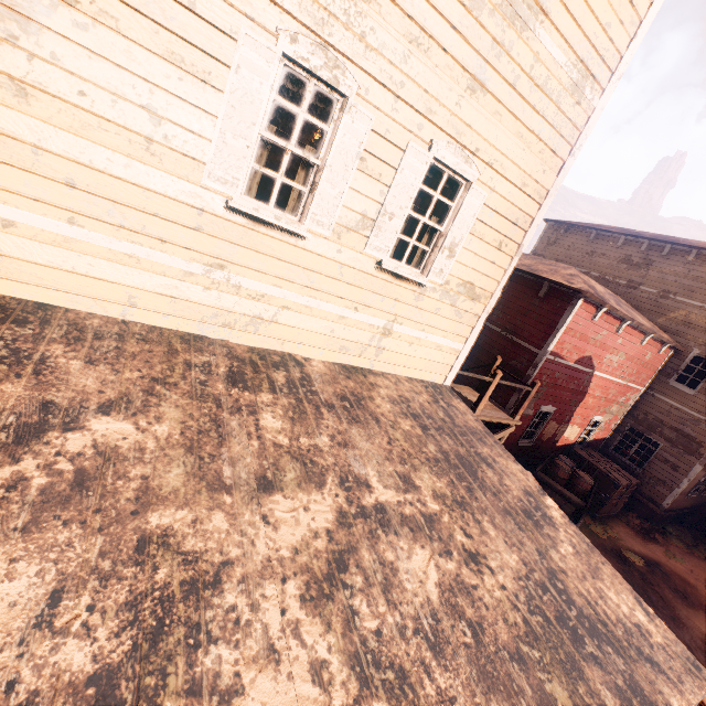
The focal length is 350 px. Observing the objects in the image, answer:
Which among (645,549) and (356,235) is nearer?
(356,235)

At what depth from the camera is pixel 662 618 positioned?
32.3 ft

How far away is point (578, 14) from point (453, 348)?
15.1 feet

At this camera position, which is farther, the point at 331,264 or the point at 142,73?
the point at 331,264

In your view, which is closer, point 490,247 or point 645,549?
point 490,247

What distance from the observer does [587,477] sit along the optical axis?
11727mm

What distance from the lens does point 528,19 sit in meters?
4.14

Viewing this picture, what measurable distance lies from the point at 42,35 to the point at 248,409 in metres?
3.38

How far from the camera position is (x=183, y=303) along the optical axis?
4.01 meters

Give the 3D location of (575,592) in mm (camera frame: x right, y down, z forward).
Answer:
(2147, 2318, 3410)

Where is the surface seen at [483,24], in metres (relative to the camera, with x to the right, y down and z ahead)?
(1.47, -3.69, 3.96)

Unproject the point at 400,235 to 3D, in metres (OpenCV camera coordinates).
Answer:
(0.66, -1.62, 4.86)

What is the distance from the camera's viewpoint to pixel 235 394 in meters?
3.61

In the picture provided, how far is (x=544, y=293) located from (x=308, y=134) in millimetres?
8909

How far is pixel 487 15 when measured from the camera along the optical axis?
395 cm

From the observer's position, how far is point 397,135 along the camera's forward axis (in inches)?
163

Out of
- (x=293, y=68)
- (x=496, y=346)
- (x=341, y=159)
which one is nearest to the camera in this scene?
(x=293, y=68)

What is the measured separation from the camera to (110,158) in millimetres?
3188

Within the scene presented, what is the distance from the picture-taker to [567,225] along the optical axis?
65.3ft

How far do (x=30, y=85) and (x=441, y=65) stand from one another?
12.9 feet

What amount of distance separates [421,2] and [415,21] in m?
0.17

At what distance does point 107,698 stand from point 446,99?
564cm

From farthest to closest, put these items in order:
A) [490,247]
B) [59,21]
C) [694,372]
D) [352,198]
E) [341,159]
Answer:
[694,372], [490,247], [352,198], [341,159], [59,21]
